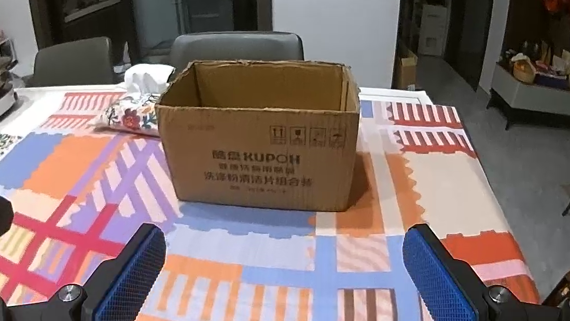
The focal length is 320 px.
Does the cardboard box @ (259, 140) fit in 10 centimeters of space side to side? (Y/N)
N.
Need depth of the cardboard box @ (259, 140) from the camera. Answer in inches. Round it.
Its depth is about 14 inches.
